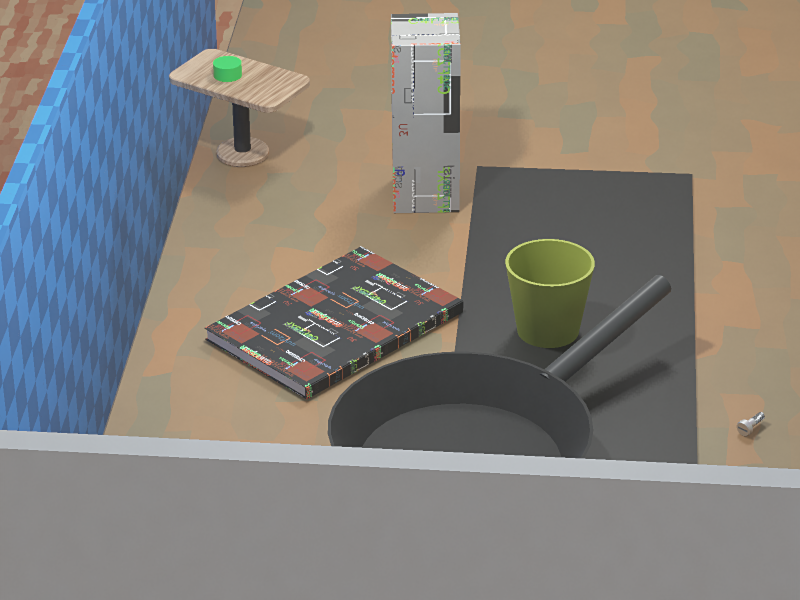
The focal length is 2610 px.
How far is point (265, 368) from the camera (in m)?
2.502
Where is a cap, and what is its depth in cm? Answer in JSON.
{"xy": [227, 68], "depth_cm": 279.7}
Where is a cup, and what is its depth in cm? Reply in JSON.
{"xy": [549, 290], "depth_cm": 248.8}
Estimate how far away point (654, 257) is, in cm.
267.7
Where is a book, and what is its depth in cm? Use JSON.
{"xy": [333, 321], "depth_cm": 255.6}
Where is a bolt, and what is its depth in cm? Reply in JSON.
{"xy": [749, 424], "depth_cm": 241.0}
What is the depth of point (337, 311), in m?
2.571
